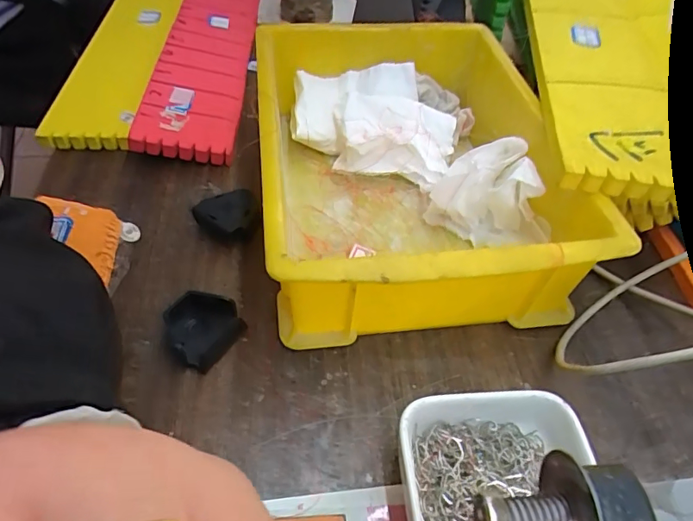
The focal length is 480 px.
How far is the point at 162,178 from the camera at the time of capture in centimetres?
35.5

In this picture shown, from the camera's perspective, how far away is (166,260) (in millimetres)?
304

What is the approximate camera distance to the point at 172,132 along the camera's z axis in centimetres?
35.9

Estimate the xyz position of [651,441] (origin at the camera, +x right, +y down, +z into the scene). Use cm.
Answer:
(15.3, 9.1, 24.1)

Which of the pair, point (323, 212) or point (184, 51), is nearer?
point (323, 212)

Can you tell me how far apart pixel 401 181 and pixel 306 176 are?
69 millimetres

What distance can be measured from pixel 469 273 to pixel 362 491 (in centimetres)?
11.2

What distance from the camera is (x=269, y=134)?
0.271 m

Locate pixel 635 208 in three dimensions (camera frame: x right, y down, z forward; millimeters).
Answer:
(191, -34, 317)

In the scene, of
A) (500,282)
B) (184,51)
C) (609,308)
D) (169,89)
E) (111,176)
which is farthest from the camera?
(184,51)

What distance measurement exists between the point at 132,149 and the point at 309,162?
0.131 meters

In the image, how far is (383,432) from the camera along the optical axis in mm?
240

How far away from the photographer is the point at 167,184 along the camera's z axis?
35.1cm

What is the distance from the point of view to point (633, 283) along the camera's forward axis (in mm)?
296

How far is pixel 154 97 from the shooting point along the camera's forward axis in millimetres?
377

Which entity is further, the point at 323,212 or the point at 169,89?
the point at 169,89

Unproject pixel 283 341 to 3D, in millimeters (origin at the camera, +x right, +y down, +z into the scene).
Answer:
(-34, 43, 259)

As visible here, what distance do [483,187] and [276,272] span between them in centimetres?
16.2

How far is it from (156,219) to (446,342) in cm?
20.6

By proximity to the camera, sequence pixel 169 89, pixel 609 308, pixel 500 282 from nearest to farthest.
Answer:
pixel 500 282 → pixel 609 308 → pixel 169 89

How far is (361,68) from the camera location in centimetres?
38.5

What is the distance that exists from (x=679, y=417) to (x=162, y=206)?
333mm

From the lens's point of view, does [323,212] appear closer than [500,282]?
No
